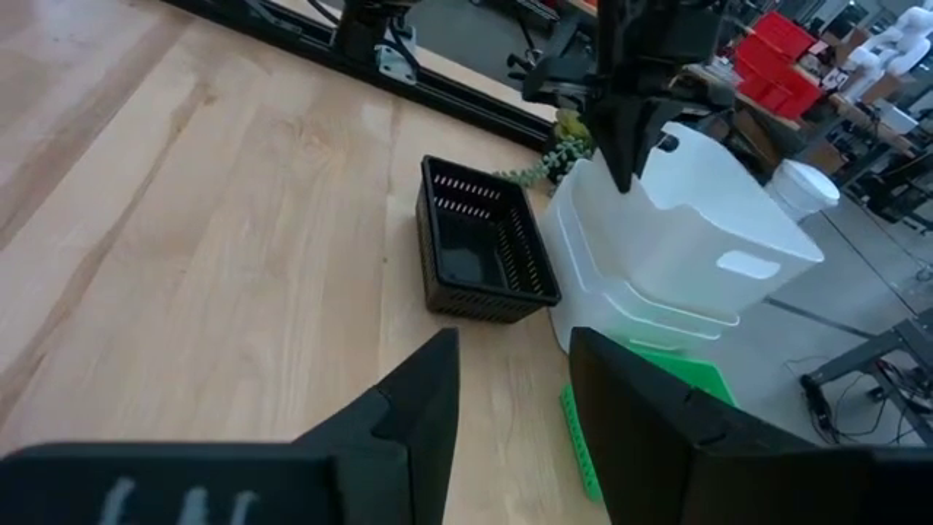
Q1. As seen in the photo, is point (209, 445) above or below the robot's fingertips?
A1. Below

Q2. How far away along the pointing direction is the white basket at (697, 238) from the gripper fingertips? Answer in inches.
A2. ~9.1 in

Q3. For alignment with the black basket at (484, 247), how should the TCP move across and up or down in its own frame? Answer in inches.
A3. Right: 0.2 in, down: 3.7 in

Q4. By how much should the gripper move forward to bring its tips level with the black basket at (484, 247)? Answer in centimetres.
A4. ~35.6 cm

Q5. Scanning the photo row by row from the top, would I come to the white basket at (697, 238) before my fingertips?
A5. Yes

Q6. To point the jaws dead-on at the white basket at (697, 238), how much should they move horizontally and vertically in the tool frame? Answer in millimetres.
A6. Right: 154 mm, down: 45 mm

